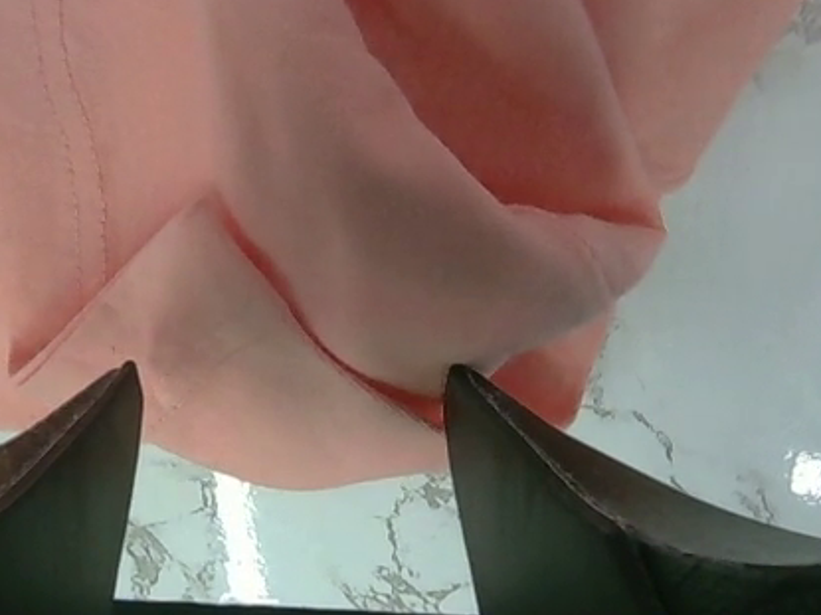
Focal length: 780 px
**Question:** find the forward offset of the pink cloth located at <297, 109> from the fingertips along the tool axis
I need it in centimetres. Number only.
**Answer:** 1.3

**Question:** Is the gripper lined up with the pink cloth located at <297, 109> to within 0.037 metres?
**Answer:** No.

